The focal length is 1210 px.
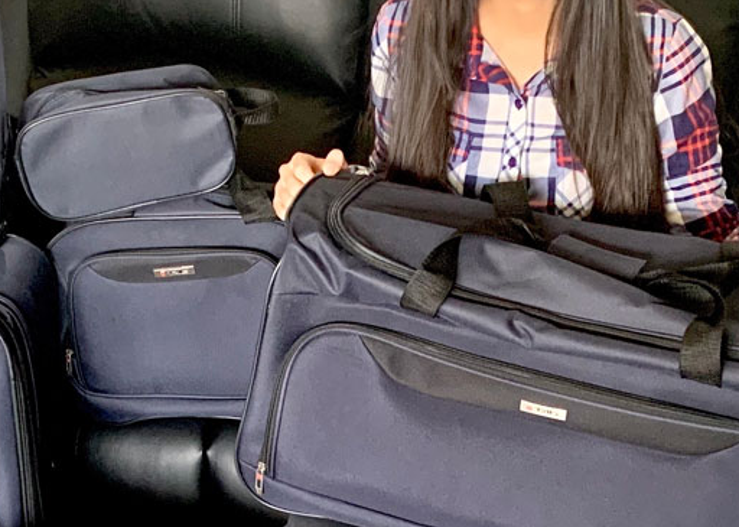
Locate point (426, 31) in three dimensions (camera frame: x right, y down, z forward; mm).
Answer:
(65, -265, 1377)

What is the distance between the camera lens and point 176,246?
1352 millimetres

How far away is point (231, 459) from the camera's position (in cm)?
143

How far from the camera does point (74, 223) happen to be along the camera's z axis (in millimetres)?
1364

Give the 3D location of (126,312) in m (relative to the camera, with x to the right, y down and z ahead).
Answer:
(-0.28, 0.06, 1.38)

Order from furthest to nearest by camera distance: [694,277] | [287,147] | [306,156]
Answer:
[287,147] > [306,156] > [694,277]

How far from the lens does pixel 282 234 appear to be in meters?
1.33

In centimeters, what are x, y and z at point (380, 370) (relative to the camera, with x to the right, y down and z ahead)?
(1, 10, 118)

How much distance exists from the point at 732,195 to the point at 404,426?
66 centimetres

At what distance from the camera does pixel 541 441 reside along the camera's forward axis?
115 centimetres

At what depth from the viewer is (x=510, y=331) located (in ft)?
3.71

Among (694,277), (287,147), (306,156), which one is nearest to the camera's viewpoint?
(694,277)

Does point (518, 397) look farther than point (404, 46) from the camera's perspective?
No

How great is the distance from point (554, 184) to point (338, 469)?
1.34ft

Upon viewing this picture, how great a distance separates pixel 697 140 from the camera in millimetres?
1346

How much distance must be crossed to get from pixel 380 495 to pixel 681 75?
56 centimetres

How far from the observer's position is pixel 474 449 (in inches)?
45.8

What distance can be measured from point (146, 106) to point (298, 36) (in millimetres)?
554

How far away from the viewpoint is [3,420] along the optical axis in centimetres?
130

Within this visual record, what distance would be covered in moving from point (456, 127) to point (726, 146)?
473 mm

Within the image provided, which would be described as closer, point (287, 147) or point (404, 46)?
point (404, 46)

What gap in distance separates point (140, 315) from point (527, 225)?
1.54 ft
